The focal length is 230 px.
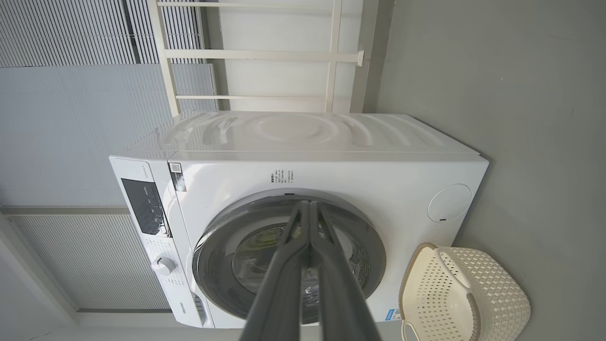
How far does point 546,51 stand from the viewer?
379 mm

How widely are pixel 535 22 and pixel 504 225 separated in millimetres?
389

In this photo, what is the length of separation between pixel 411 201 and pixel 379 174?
11.9 cm

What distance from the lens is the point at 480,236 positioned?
54.4cm

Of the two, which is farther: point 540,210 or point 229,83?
point 229,83

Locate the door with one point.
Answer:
[213, 246]

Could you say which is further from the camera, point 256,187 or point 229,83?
point 229,83

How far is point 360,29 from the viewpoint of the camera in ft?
3.484

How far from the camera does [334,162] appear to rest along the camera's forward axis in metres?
0.461

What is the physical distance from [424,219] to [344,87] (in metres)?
0.810

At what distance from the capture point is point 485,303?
371mm

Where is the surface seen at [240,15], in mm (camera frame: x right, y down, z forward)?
(-274, -667, 1004)

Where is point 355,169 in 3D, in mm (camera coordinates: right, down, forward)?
(103, 0, 469)

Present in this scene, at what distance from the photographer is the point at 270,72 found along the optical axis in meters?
1.128

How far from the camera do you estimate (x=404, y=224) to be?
55.3cm

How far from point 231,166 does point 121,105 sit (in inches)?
44.15

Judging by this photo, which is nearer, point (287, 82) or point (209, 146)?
point (209, 146)

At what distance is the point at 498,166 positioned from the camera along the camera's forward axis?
0.495 meters
